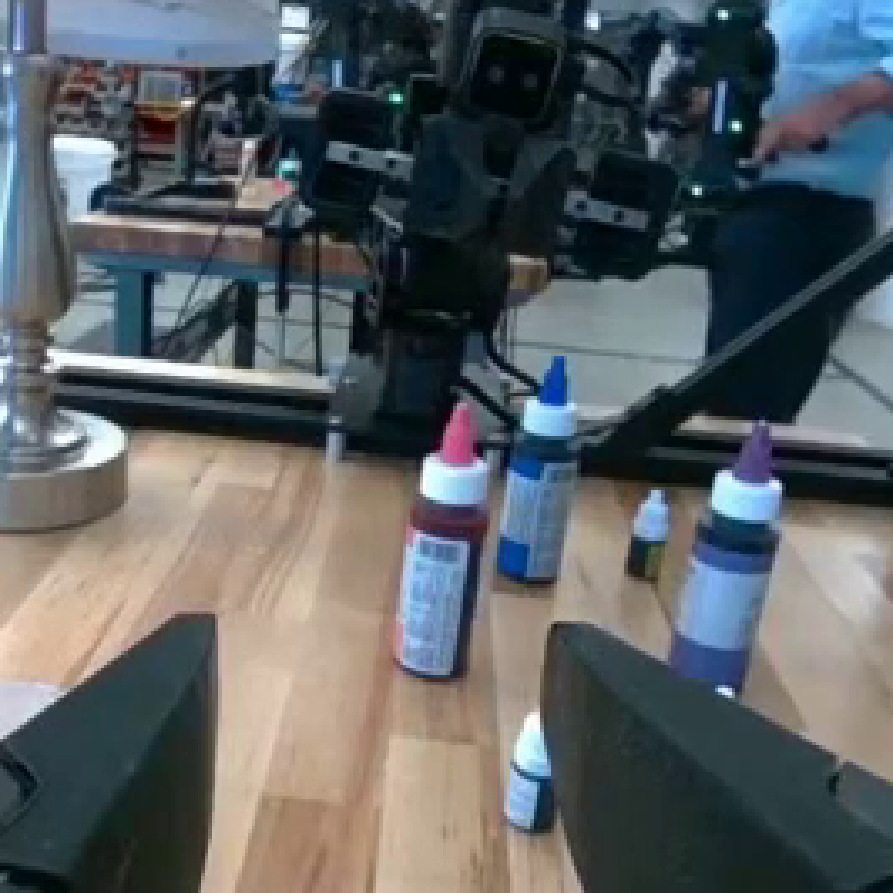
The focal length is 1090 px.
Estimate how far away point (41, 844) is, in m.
0.063
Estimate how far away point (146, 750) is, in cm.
7.6
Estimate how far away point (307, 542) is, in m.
0.624
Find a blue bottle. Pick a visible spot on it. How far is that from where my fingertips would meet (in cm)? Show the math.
Where the fingertips would meet: at (403, 679), depth ≈ 11.0 cm
Blue bottle: at (545, 454), depth ≈ 55.9 cm
Forward = object depth - fingertip depth = 55.9 - 11.0 = 44.9 cm
Right of the fingertips ≈ 11.5 cm
Down from the fingertips ≈ -3.6 cm
Distance = sqrt(forward^2 + right^2 + down^2) = sqrt(44.9^2 + 11.5^2 + (-3.6)^2) = 46.5 cm
